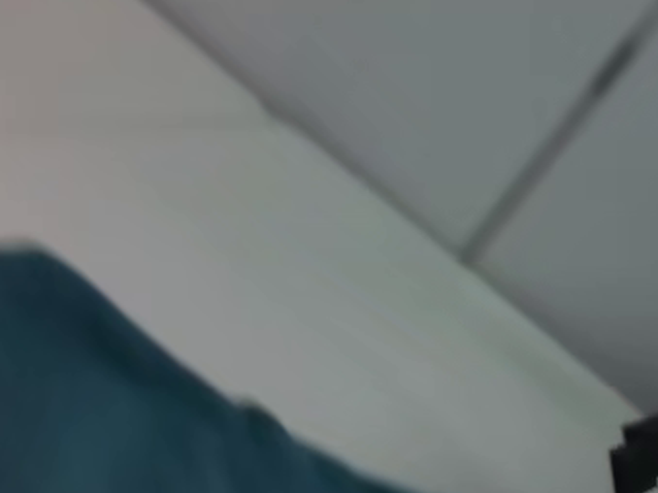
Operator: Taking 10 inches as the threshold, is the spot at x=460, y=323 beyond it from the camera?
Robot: yep
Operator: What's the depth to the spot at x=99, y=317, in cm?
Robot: About 52.7 centimeters from the camera.
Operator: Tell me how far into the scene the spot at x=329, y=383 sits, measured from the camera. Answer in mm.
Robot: Somewhere near 599 millimeters.
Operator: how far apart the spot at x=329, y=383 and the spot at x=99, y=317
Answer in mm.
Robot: Somewhere around 128 millimeters.
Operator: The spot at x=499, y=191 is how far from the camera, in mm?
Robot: Depth: 859 millimeters.
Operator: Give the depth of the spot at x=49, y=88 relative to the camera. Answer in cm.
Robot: The spot at x=49, y=88 sits about 70.6 centimeters away.
